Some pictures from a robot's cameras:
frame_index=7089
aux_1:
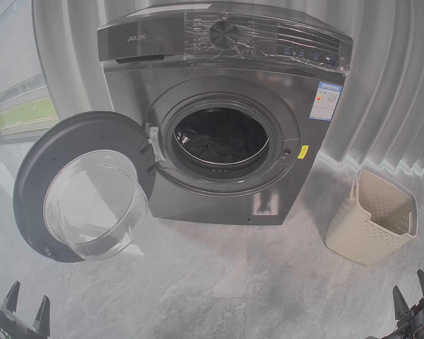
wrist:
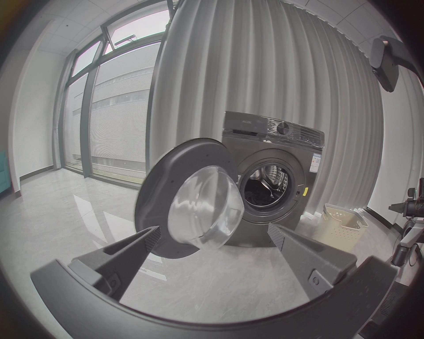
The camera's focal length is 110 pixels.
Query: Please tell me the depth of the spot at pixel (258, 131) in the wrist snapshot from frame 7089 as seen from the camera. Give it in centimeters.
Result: 50 cm.
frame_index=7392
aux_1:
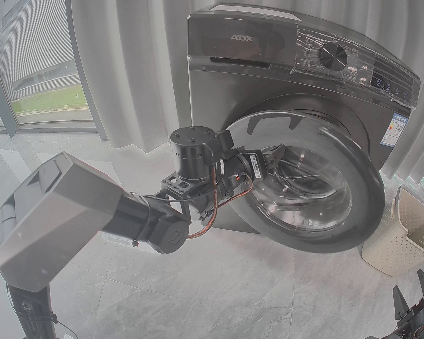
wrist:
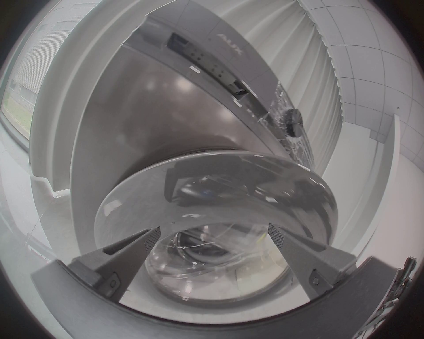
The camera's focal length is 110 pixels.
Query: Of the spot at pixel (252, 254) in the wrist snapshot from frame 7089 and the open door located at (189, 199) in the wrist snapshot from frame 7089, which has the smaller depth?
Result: The open door located at (189, 199) in the wrist snapshot from frame 7089.
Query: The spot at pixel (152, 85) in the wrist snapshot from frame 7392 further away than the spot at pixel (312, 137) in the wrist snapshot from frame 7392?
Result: Nope.
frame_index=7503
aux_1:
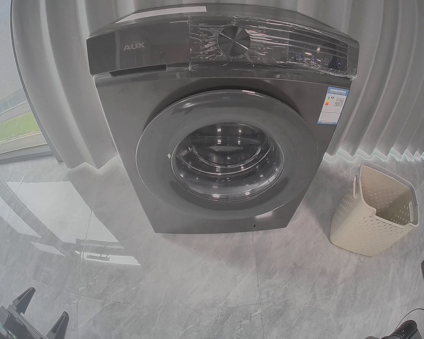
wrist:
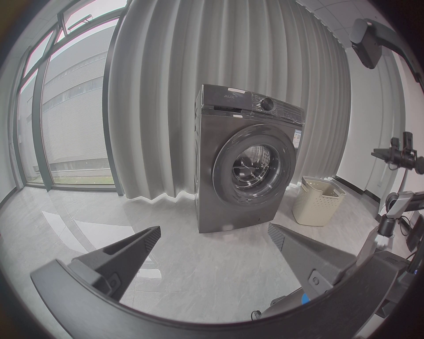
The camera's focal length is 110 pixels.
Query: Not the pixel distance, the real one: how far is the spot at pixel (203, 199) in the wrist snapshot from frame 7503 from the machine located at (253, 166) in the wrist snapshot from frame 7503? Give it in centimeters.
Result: 34 cm.
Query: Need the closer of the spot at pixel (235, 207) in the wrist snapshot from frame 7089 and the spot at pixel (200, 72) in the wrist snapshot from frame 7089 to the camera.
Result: The spot at pixel (235, 207) in the wrist snapshot from frame 7089.
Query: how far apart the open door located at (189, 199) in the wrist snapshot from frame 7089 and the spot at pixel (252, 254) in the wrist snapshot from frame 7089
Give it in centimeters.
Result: 70 cm.
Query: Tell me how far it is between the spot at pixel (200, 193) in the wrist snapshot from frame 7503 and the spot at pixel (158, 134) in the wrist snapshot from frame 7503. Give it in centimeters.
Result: 59 cm.
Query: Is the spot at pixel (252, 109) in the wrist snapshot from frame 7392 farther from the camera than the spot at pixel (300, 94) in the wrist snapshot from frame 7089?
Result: Nope.
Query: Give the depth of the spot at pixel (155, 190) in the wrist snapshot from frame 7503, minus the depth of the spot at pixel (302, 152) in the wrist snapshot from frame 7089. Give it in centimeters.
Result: 48 cm.
